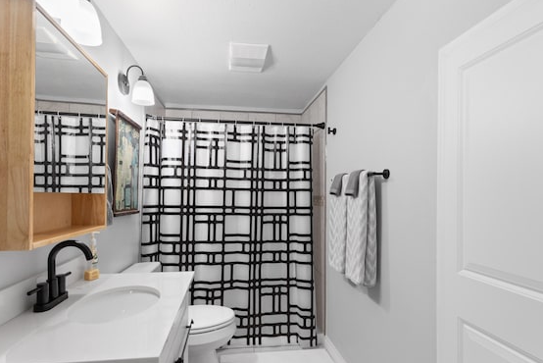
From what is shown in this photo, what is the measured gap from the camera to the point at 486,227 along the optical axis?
976 mm

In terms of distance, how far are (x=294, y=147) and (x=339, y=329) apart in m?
1.55

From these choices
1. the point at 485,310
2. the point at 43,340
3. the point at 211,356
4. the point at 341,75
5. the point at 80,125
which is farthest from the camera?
the point at 341,75

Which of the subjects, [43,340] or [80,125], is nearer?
[43,340]

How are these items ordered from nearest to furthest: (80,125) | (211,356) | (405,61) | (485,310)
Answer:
(485,310) → (80,125) → (405,61) → (211,356)

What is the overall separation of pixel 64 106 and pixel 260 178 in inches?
66.2

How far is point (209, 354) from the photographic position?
1876 millimetres

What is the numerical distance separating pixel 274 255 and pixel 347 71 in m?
1.64

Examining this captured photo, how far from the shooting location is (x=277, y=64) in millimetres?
2240

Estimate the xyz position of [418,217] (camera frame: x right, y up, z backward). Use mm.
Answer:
(662, -165, -1340)

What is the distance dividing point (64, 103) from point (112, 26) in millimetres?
933

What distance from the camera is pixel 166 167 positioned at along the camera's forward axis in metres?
2.47

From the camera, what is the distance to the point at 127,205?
78.2 inches

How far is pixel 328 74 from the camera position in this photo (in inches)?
96.4

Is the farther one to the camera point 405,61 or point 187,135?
point 187,135

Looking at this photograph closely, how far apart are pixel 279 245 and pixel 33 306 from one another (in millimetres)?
1887

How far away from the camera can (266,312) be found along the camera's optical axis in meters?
2.60

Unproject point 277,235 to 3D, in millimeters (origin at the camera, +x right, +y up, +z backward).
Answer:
(53, -500, -2624)

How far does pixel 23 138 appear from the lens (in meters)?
0.84

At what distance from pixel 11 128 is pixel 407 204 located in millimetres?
1577

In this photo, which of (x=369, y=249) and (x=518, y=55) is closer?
(x=518, y=55)

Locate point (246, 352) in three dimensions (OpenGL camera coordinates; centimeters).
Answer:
(-22, -147, -242)

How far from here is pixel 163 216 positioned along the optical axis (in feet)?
8.08
